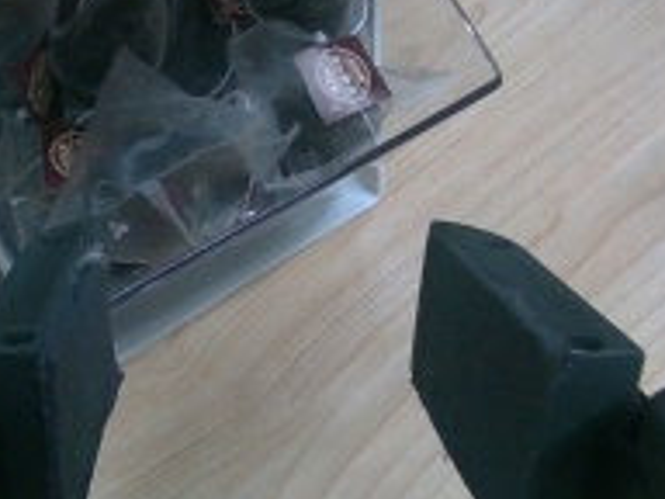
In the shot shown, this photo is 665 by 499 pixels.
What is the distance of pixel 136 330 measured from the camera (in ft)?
0.73

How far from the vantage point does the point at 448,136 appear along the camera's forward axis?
30.0 centimetres

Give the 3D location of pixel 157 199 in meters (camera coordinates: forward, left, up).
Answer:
(0.150, 0.036, 0.010)

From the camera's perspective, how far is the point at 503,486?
0.09 meters

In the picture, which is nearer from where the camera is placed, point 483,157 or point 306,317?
point 306,317

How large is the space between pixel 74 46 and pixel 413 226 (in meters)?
0.14

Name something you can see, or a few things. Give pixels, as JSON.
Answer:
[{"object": "clear dispenser box", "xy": [157, 67]}]

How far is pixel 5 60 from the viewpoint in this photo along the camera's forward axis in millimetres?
159

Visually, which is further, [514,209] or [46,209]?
[514,209]

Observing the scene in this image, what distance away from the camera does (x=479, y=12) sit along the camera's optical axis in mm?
358

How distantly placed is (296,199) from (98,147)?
45 mm

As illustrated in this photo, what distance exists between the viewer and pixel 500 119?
1.019ft

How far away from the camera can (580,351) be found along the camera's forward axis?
0.08m

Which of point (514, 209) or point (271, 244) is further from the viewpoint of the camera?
point (514, 209)

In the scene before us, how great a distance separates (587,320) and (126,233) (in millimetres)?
97

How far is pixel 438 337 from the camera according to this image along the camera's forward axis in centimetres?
10.6

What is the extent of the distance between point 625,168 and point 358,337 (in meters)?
0.13

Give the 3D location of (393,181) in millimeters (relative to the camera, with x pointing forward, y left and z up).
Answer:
(280, -20, 24)
